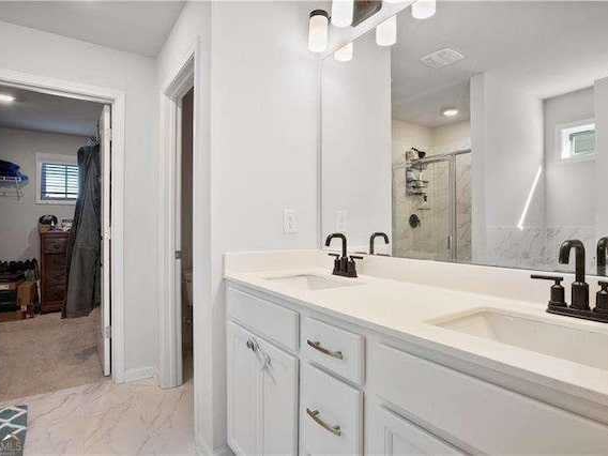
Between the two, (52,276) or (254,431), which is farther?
(52,276)

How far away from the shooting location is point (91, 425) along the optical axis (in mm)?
1890

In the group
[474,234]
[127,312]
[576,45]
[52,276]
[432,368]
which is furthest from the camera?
[52,276]

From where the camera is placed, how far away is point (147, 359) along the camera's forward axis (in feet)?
8.20

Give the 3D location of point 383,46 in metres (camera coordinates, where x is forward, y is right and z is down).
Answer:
(1.66, 0.38, -0.88)

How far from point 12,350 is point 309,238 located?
9.79 ft

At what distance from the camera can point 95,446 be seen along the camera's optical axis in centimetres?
171

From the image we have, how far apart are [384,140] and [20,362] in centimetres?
323

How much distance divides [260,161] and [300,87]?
51 cm

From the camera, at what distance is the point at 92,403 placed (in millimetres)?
2125

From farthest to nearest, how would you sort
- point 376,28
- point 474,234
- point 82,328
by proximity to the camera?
point 82,328, point 376,28, point 474,234

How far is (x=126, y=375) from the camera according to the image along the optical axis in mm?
2417

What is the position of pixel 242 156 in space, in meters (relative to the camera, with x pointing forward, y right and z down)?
(1.65, -0.30, -0.34)

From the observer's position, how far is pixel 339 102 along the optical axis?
6.25 feet

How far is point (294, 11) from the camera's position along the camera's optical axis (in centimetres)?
185

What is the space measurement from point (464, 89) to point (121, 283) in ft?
7.83

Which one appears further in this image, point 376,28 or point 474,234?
point 376,28

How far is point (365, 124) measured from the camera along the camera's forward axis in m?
1.80

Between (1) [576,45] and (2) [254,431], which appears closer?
(1) [576,45]

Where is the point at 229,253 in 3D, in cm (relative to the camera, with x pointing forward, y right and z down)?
(160, -35, 12)

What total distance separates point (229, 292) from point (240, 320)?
0.16 metres

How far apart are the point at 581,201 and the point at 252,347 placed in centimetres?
120

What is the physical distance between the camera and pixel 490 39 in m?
1.27
